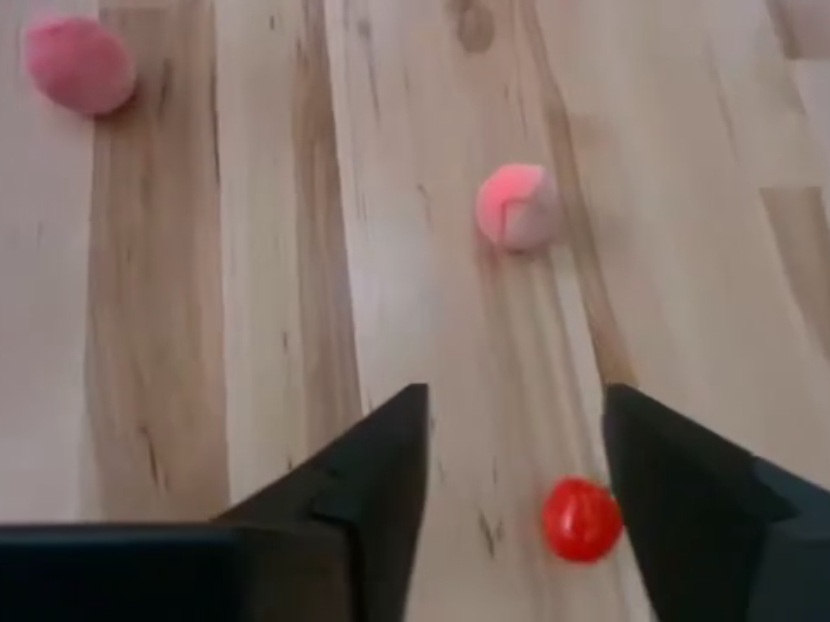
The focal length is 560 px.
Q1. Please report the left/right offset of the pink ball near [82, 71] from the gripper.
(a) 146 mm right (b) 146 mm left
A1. (b) 146 mm left

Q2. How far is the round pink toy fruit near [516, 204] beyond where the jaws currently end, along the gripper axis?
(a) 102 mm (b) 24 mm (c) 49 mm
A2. (a) 102 mm

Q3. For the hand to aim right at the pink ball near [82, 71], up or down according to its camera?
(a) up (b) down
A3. (a) up

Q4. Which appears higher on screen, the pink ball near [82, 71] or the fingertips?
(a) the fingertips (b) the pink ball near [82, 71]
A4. (b) the pink ball near [82, 71]

